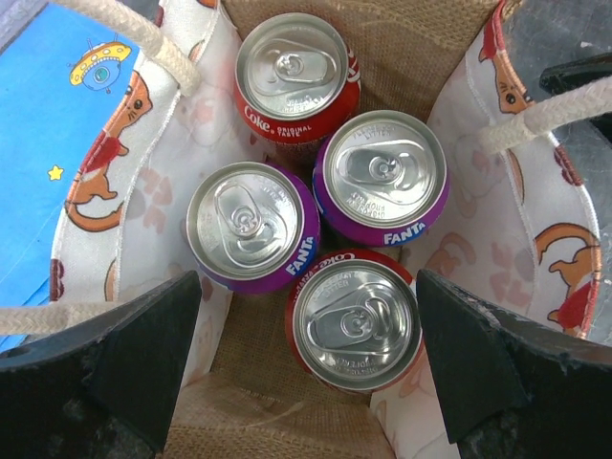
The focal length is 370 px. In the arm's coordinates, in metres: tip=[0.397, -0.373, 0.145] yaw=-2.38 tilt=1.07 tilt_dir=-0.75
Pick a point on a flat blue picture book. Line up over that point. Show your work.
Flat blue picture book: pixel (49, 143)
Spot straight below the gripper: (310, 278)
Offset right in the image ≈ -0.223 m
Offset up in the image ≈ 0.117 m
Image right, in the arm's axes = (cos(yaw), sin(yaw)) = (cos(-2.38), sin(-2.38)) = (-0.724, -0.690)
Image up, in the arm's axes = (-sin(yaw), cos(yaw)) = (0.690, -0.724)
Move = offset right × image right + offset up × image up = -0.223 × (-0.724, -0.690) + 0.117 × (0.690, -0.724) = (0.242, 0.069) m
Goal = tip + move = (0.397, -0.373) + (0.242, 0.069) = (0.639, -0.304) m
Distance to move = √(0.242² + 0.069²) = 0.252 m
Lined up to begin with (within 0.02 m)? 0.252 ≥ 0.02, so no
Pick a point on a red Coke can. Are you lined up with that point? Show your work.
Red Coke can: pixel (295, 72)
Spot straight below the gripper: (310, 278)
Offset right in the image ≈ -0.005 m
Offset up in the image ≈ 0.096 m
Image right, in the arm's axes = (cos(yaw), sin(yaw)) = (cos(-2.38), sin(-2.38)) = (-0.724, -0.690)
Image up, in the arm's axes = (-sin(yaw), cos(yaw)) = (0.690, -0.724)
Move = offset right × image right + offset up × image up = -0.005 × (-0.724, -0.690) + 0.096 × (0.690, -0.724) = (0.070, -0.066) m
Goal = tip + move = (0.397, -0.373) + (0.070, -0.066) = (0.467, -0.439) m
Distance to move = √(0.070² + (-0.066)²) = 0.096 m
Lined up (within 0.02 m)? 0.096 ≥ 0.02, so no
